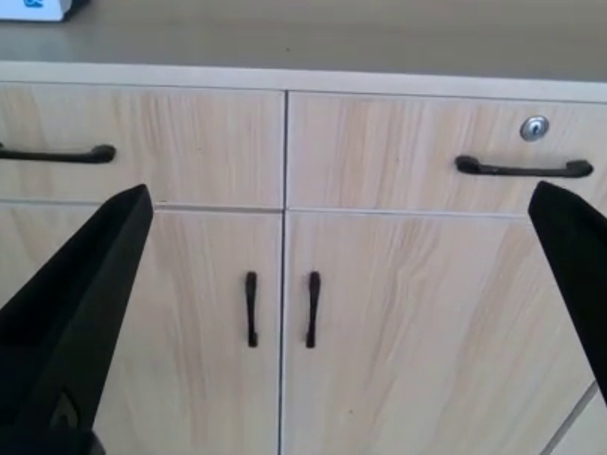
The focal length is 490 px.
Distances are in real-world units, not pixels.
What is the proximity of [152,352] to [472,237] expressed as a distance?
1.462ft

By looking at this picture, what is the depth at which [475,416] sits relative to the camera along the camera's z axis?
79.1 centimetres

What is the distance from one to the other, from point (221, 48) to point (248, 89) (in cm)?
5.9

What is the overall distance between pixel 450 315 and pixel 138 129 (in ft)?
1.417

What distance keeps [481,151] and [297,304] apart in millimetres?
283

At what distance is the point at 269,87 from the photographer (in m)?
0.420

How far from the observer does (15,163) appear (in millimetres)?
469

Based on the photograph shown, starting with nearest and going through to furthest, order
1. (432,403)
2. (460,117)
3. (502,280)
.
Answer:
1. (460,117)
2. (502,280)
3. (432,403)

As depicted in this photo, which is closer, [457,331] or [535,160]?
[535,160]

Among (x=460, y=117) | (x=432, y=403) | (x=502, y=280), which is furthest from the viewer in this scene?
(x=432, y=403)

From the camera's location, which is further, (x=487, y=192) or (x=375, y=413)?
(x=375, y=413)

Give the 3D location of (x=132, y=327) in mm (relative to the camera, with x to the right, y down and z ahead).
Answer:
(-220, 128, 629)

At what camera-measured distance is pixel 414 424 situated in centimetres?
80.7

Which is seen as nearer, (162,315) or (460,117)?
(460,117)

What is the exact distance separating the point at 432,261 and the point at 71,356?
0.524m

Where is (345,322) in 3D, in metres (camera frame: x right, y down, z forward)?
(0.053, 0.123, 0.632)

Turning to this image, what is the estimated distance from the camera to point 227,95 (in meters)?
0.426

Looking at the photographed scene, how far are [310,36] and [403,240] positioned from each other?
0.781 feet

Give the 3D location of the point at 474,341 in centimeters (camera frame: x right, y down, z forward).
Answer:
(22.9, 15.4, 65.7)

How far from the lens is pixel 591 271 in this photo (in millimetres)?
99

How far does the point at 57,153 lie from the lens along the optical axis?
46.5 cm

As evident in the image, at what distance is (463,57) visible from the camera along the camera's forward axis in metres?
0.453

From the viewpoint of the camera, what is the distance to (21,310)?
0.260 feet
